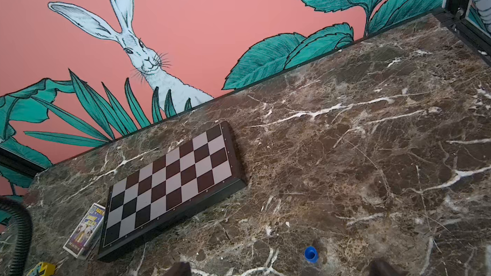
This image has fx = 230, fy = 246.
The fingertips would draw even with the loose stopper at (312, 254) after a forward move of 5.7 in.
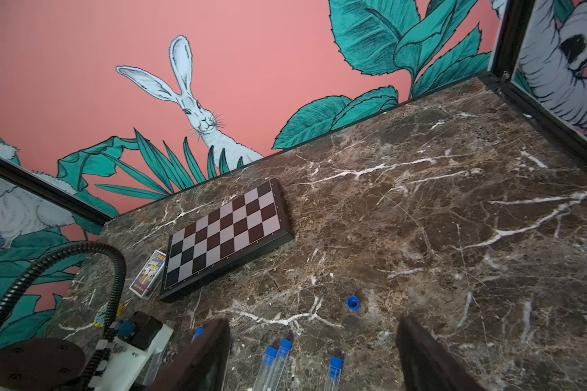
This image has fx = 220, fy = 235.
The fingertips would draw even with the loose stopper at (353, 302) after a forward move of 5.9 in.
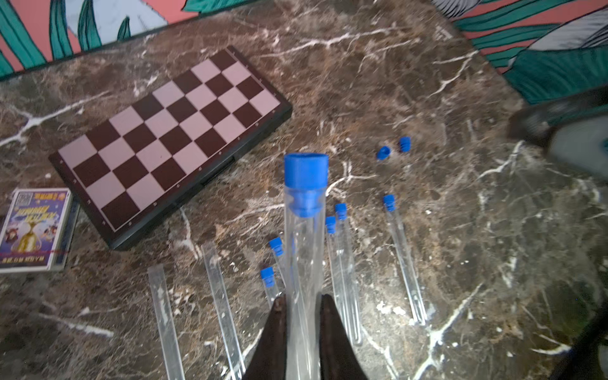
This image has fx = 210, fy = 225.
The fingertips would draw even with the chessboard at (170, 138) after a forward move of 8.5 in.
